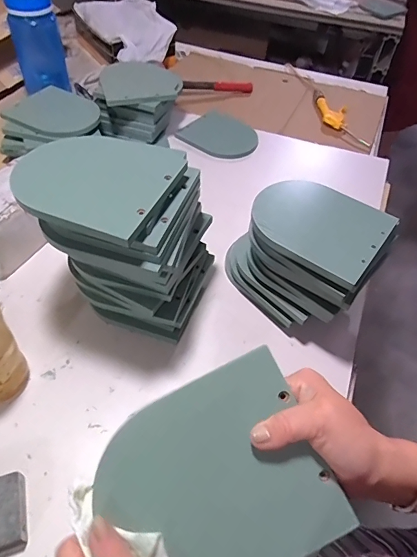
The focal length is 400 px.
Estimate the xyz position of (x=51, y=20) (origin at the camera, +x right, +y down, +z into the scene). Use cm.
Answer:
(-34.6, -56.8, 87.0)

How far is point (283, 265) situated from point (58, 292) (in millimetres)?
354

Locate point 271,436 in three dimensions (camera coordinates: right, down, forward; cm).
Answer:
(4.5, 11.3, 28.4)

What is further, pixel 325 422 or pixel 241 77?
pixel 241 77

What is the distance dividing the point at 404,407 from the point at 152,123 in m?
1.36

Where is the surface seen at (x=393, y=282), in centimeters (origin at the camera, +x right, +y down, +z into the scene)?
(87.8, 1.7, 187.6)

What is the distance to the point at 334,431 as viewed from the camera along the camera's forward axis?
0.28 meters

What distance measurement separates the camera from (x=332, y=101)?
1.29 m

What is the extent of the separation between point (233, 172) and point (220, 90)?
14.35 inches

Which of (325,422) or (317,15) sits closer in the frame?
(325,422)

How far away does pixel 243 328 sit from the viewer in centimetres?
61.7

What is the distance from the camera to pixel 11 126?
0.79 metres

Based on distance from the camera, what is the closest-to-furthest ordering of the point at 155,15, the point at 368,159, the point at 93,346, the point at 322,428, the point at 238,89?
the point at 322,428
the point at 93,346
the point at 368,159
the point at 238,89
the point at 155,15

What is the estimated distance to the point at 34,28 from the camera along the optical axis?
864 millimetres

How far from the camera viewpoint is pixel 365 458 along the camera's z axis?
0.946ft

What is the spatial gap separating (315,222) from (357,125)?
0.96 m

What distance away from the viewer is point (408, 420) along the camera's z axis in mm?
1473

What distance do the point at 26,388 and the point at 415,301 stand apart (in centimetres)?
177.7

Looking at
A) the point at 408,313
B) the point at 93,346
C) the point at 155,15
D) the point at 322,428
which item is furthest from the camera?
the point at 408,313

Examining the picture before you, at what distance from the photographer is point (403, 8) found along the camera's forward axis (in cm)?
182.4

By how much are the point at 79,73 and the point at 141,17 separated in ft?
0.88

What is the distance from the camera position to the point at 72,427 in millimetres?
502

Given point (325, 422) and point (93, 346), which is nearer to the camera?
point (325, 422)
